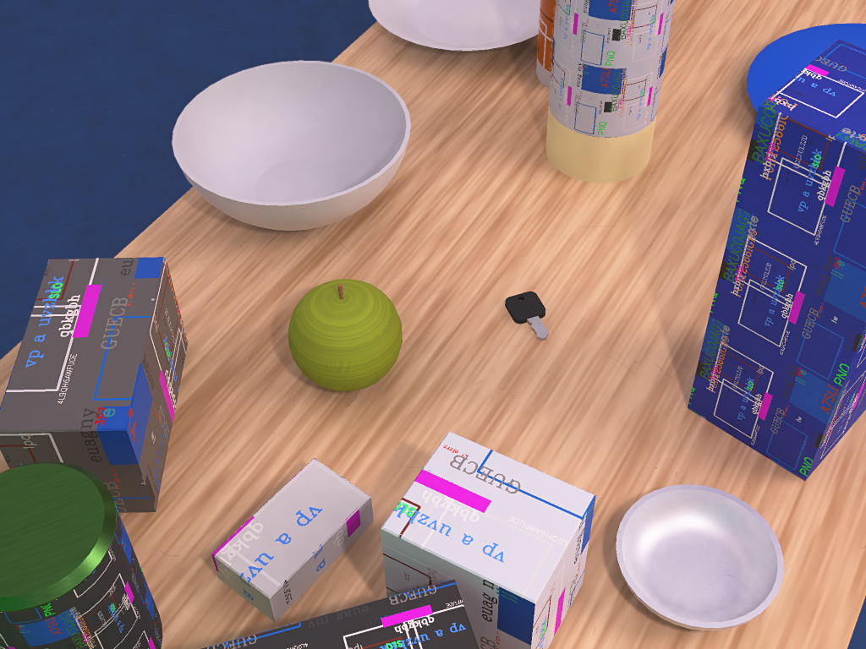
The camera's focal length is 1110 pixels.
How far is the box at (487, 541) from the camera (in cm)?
51.1
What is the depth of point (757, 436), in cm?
61.6
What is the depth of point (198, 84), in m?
2.07
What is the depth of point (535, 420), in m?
0.64
